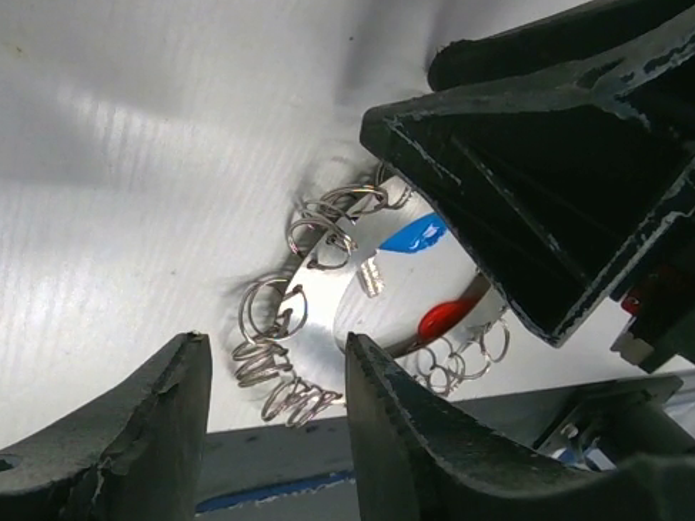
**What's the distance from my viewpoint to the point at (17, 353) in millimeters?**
182 mm

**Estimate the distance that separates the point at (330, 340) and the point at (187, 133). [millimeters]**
130 mm

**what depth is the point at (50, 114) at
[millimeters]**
148 mm

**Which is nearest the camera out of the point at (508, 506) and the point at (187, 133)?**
the point at (508, 506)

